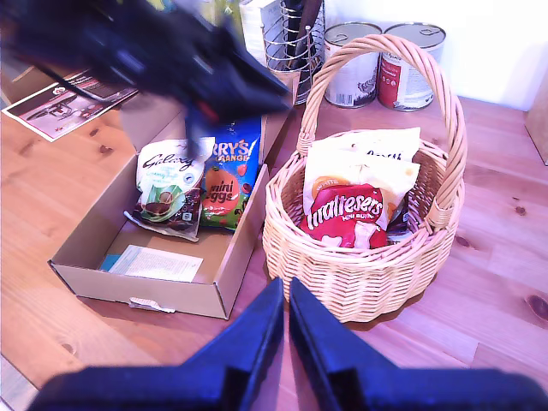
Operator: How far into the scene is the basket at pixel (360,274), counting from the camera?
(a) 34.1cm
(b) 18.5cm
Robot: a
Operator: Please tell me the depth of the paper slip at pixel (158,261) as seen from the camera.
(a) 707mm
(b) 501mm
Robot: b
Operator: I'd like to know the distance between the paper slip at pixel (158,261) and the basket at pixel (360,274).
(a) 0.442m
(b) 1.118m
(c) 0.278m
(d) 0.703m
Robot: c
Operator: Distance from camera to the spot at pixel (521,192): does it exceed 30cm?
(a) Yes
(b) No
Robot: a
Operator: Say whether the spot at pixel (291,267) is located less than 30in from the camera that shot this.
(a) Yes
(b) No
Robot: a
